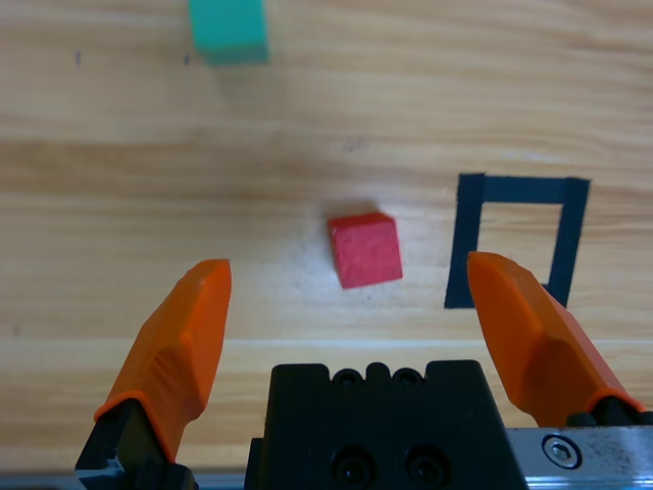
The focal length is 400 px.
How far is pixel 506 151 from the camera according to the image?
28.7 centimetres

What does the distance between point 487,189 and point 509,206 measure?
0.023 metres

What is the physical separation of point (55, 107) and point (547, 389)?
30.5 cm

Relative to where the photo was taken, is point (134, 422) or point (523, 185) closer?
point (134, 422)

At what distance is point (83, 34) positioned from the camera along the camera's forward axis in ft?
0.815

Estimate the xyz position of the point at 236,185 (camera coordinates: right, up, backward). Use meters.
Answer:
(-0.062, 0.043, -0.277)

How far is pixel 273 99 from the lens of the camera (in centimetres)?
26.7

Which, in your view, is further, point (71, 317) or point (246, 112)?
point (71, 317)

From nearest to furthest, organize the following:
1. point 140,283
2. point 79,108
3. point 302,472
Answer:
point 302,472, point 79,108, point 140,283

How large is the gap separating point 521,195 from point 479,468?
27.4cm

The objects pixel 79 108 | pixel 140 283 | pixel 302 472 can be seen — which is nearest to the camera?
pixel 302 472

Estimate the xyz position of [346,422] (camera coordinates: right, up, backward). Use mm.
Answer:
(4, -30, -70)

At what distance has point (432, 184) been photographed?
288 millimetres

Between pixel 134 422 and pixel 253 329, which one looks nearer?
pixel 134 422

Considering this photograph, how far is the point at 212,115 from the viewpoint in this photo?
266 mm

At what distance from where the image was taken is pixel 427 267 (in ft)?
0.990

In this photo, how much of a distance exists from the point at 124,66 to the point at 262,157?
4.07 inches

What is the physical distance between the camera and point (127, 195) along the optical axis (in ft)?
0.894

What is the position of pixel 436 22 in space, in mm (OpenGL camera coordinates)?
(73, 150, -264)

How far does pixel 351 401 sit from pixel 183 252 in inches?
9.33

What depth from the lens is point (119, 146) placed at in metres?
0.265

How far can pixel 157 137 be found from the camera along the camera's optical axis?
26.6 centimetres

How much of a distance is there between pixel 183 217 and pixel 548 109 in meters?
0.269
